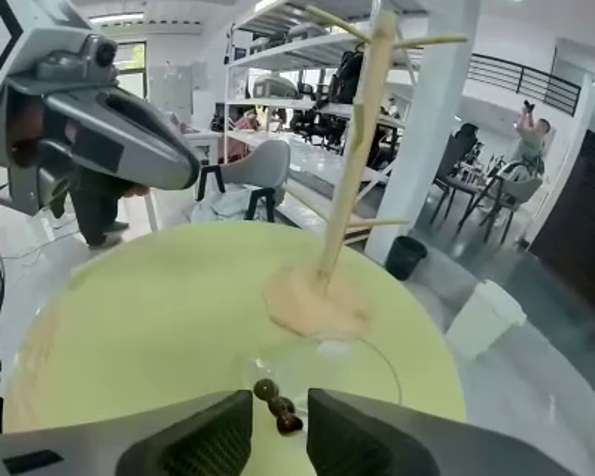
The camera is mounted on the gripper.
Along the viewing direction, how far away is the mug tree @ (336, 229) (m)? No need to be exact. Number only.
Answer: 0.26
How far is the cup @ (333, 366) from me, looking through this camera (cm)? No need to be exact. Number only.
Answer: 23
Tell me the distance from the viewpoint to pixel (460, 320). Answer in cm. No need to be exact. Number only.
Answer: 114
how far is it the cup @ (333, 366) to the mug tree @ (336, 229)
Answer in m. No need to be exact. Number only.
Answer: 0.16
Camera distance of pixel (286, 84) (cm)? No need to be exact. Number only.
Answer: 199
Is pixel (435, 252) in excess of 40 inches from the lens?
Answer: yes
